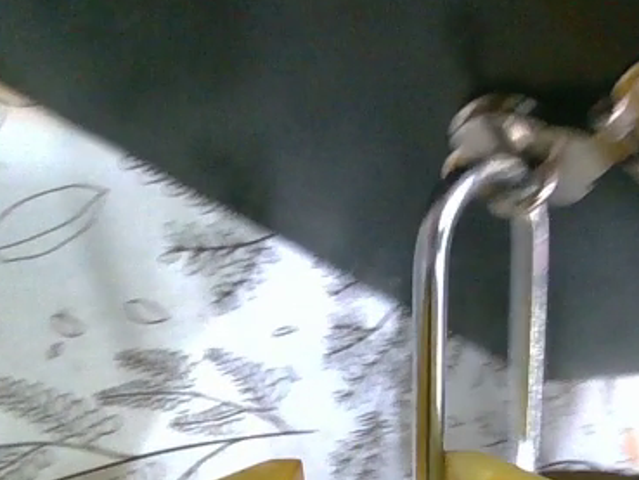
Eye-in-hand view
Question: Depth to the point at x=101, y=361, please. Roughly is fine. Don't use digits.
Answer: four inches

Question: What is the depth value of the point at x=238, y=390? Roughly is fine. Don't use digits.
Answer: five inches

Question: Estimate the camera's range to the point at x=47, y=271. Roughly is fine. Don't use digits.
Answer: four inches

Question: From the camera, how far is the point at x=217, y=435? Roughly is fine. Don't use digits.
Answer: four inches

